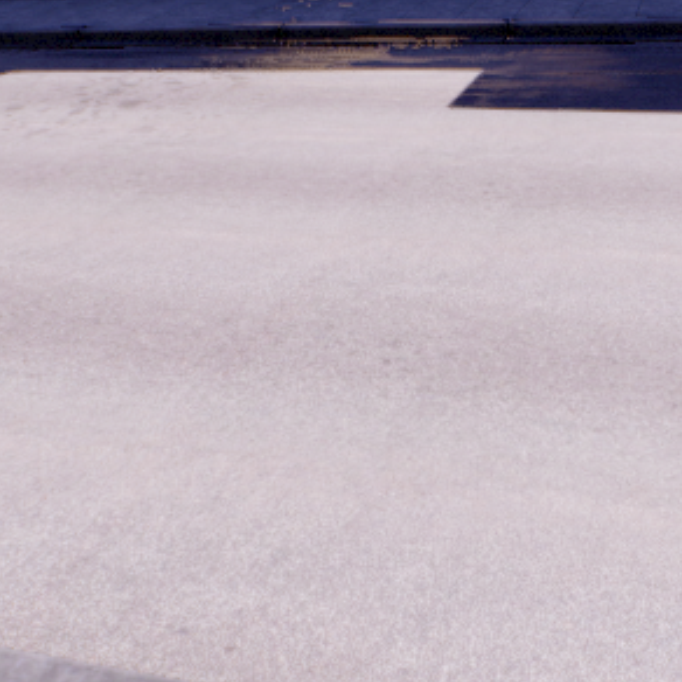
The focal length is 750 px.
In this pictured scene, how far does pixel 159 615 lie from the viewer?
15.1ft

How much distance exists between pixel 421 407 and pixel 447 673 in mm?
2470

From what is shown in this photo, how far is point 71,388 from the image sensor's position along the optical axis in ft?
23.1

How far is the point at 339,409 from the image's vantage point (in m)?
6.08

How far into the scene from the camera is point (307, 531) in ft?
16.3

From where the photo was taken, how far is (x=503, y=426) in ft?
18.1

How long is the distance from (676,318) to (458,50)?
1084 centimetres

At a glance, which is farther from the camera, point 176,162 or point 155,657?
point 176,162

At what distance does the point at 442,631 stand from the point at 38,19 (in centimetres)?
2144

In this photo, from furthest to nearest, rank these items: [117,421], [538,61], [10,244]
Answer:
[538,61] → [10,244] → [117,421]

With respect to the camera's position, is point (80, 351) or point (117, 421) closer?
point (117, 421)

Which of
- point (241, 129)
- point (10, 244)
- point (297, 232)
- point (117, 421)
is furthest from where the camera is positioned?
point (241, 129)

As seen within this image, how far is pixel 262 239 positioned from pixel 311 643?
5791mm

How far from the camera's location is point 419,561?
453 cm

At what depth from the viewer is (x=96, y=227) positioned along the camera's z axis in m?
10.2

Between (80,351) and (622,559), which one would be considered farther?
(80,351)

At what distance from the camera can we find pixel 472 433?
552 centimetres

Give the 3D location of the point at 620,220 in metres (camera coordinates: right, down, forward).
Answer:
(3.13, -1.33, 8.24)

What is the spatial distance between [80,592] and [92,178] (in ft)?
26.3

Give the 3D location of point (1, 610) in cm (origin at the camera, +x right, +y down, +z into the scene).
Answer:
(-204, 170, 489)

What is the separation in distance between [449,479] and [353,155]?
23.2 ft

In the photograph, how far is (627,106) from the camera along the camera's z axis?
1158cm

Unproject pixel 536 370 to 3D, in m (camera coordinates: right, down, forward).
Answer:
(1.63, 0.25, 6.08)
